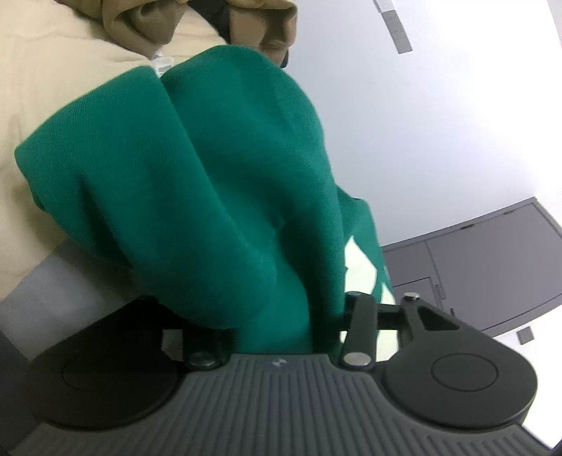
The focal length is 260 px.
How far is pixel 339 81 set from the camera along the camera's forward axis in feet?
4.48

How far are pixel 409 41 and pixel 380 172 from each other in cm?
91.4

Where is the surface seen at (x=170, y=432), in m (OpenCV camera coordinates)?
(-0.022, 0.040, 0.036)

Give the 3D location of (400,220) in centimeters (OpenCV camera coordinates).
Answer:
(90.2, -5.0, 186.3)

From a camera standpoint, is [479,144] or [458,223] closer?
[479,144]

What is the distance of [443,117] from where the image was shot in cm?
136.5

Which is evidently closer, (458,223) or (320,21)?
(320,21)

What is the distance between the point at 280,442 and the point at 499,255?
1944 mm

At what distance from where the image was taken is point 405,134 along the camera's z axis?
4.893 feet

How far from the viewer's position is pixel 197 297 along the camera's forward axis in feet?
0.24

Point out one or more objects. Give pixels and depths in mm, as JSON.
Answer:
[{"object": "grey cabinet", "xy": [491, 259], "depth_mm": 1325}]

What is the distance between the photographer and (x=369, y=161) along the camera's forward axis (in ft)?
5.38

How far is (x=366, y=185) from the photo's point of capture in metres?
1.75

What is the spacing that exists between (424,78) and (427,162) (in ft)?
1.92

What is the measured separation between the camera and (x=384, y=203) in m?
1.81

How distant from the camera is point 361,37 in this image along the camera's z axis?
1.18 metres

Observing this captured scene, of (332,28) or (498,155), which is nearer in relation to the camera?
(332,28)

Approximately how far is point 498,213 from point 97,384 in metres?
2.34
